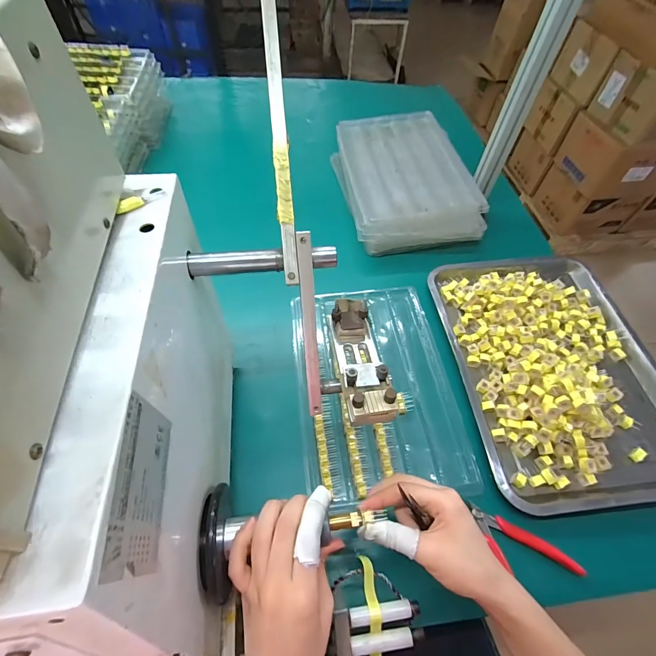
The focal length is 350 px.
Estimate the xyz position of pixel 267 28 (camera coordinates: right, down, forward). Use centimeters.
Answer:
(-5.1, -25.1, 29.2)

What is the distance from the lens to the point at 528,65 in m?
0.492

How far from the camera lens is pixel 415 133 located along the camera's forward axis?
72.4 cm

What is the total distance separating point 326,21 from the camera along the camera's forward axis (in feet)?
7.032

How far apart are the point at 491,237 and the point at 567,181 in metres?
1.105

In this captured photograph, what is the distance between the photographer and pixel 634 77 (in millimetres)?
1162

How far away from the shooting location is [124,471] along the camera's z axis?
0.162 metres

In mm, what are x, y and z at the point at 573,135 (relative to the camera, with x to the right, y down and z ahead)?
(988, -778, 1406)

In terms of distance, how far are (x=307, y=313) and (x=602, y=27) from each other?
1.771m

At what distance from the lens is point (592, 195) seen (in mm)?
1416

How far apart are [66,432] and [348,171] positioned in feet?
2.050

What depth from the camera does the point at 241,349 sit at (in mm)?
538

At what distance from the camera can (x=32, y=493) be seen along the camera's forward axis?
0.141 m

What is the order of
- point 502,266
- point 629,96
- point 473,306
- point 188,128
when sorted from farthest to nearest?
point 629,96 > point 188,128 > point 502,266 > point 473,306

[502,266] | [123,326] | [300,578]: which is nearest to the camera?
[123,326]

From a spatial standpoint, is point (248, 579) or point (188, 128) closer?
point (248, 579)

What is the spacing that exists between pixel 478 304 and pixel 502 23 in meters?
2.028

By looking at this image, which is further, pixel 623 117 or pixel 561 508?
pixel 623 117

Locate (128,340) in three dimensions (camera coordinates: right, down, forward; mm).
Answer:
(-110, 7, 192)

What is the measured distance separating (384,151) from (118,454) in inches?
27.38

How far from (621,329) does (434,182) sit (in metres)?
0.377

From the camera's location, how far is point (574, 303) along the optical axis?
560 millimetres
